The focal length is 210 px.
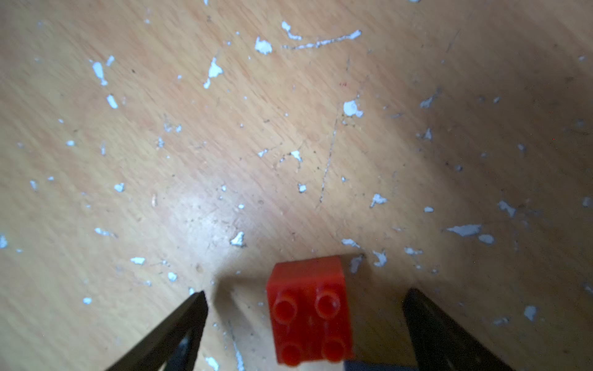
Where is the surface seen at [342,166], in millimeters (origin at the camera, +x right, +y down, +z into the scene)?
(20, -7, 97)

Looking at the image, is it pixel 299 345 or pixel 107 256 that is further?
pixel 107 256

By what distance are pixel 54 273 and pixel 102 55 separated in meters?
0.108

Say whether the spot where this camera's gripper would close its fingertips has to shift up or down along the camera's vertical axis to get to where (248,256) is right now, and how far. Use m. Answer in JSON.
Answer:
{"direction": "up", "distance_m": 0.017}

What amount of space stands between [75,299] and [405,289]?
0.167 meters

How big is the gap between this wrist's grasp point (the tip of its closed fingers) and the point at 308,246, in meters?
0.023

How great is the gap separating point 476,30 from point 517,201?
0.240 feet

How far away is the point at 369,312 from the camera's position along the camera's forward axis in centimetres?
9.9

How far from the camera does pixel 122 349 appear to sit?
108mm

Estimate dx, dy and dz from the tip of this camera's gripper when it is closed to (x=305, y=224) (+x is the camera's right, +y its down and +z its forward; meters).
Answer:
(0.002, -0.032, 0.004)

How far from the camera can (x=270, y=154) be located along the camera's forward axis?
9.9cm

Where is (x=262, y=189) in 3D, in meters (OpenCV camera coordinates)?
(-0.018, 0.003, 0.100)

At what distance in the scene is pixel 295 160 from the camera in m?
0.099

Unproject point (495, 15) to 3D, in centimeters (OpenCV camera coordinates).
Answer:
(8.6, -6.9, 9.1)

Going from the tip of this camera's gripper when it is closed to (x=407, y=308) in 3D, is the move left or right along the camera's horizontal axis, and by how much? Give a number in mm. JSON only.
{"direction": "right", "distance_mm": 49}

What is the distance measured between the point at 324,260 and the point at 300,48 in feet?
0.303

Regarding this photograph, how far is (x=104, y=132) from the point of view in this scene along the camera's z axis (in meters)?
0.104

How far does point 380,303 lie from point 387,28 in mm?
118

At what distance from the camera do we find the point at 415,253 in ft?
0.317

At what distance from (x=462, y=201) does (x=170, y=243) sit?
0.141 metres

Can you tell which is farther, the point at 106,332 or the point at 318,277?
the point at 106,332

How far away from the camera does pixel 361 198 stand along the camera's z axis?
0.319ft

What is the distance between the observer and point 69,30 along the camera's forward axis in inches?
4.06

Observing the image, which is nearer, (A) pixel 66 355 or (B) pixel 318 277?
(B) pixel 318 277

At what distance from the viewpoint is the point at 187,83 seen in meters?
0.100
